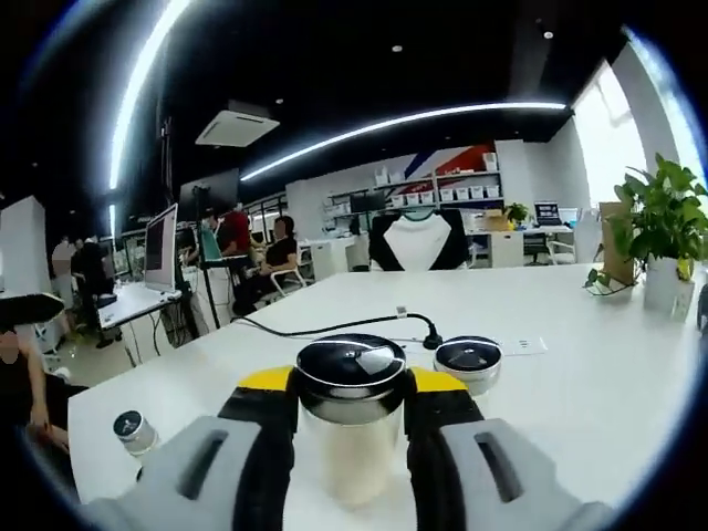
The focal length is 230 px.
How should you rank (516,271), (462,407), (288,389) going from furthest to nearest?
(516,271)
(288,389)
(462,407)

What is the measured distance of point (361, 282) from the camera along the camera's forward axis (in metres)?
0.746

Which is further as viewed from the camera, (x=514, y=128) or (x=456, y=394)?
(x=514, y=128)

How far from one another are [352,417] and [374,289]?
56.9 centimetres

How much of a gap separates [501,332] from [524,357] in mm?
77

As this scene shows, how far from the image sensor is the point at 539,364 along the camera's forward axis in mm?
204

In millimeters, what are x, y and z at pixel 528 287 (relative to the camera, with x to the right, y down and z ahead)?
(422, 53, 436)

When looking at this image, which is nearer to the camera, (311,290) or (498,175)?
(311,290)

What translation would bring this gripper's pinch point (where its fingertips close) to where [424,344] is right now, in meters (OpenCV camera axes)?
(0.099, 0.065, 0.197)

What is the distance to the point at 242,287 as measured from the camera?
6.207 feet

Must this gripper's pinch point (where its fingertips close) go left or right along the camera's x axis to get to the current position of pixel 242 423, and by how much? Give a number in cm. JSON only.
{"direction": "left", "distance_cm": 4.5}

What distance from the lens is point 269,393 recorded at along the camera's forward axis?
0.251 feet

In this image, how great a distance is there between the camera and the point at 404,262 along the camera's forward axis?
986 mm

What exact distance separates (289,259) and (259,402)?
2076mm

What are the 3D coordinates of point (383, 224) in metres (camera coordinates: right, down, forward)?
(0.150, -0.188, 1.058)

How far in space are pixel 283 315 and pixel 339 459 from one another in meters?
0.485

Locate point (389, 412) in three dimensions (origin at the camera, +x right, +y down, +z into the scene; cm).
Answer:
(1.8, 6.8, 9.2)

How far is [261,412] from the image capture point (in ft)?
0.209

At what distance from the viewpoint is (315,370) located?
0.096 meters

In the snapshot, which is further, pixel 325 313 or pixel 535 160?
pixel 535 160

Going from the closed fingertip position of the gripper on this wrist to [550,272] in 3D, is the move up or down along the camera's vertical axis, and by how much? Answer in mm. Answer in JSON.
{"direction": "up", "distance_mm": 33}

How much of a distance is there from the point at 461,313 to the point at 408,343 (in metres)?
0.137

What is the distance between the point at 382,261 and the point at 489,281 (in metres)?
0.550

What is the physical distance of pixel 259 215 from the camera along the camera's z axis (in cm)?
485.7

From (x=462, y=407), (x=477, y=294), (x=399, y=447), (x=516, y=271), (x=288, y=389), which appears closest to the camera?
(x=462, y=407)

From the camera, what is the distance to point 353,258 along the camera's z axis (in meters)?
3.909

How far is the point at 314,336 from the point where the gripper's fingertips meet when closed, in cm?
31.1
